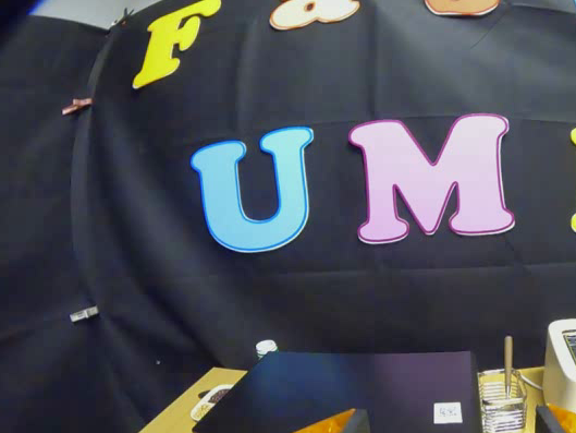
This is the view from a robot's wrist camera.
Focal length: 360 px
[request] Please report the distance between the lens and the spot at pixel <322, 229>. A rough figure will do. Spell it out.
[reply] Ninety-one centimetres.
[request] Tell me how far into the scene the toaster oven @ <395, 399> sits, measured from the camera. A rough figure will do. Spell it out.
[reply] Thirty-four centimetres.
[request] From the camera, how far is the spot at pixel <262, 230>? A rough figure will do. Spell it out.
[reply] Ninety-six centimetres.
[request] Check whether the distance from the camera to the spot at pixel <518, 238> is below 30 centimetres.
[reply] Nope.
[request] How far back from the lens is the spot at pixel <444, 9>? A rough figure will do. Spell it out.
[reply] Eighty-two centimetres.
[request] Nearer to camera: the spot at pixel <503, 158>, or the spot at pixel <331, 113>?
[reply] The spot at pixel <503, 158>.
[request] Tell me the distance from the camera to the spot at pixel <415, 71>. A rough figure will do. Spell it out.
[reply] Eighty-three centimetres.
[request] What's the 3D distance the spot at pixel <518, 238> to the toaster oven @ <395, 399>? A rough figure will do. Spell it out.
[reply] Sixty-three centimetres.
